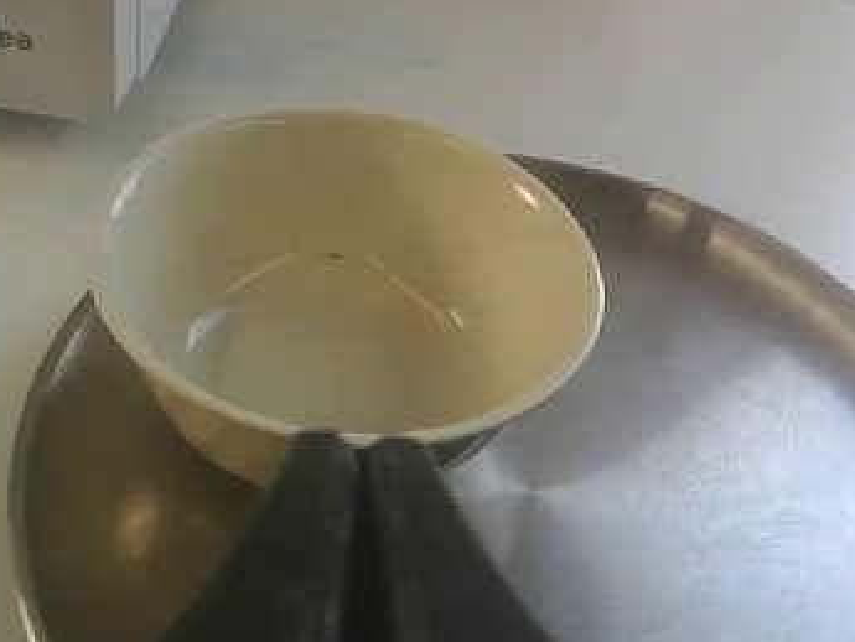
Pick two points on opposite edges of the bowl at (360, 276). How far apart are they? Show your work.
Actual size ~ 12.0 cm
Opposite edges: (105, 322), (590, 247)
Apparent size = sqrt((590 - 105)**2 + (322 - 247)**2) = 491 px
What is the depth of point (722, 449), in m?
0.324
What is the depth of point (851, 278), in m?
0.400
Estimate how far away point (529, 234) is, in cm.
32.3
